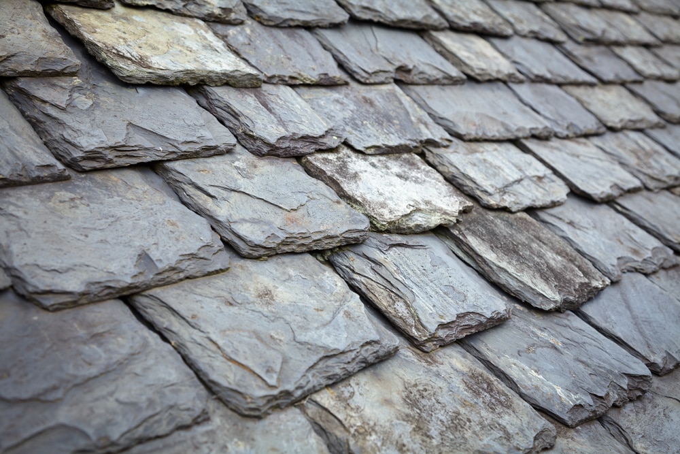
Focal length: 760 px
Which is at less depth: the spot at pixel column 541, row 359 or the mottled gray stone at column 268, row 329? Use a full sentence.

Comparing the spot at pixel column 541, row 359 with the mottled gray stone at column 268, row 329, the nearer to the camera is the mottled gray stone at column 268, row 329.

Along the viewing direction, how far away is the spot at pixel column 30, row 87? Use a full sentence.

The distance between the lens and the spot at pixel column 30, row 87 is 80.8 cm.

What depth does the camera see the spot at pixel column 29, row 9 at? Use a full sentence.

The distance between the lens and the spot at pixel column 29, row 9 is 85.8 cm.

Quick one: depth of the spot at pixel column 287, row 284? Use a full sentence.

The range from the camera to the spot at pixel column 287, row 284 is 83.0 cm.

